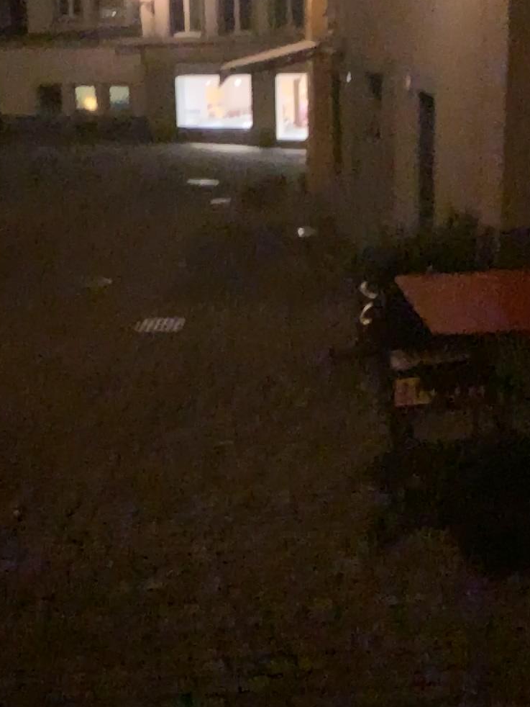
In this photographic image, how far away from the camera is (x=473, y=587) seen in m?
3.94

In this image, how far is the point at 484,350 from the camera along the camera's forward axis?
461 centimetres

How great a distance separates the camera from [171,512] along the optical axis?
4.70 meters

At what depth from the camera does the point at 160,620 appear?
377cm

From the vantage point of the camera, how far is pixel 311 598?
154 inches

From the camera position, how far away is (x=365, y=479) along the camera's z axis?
16.4ft

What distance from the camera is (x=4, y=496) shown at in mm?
4882
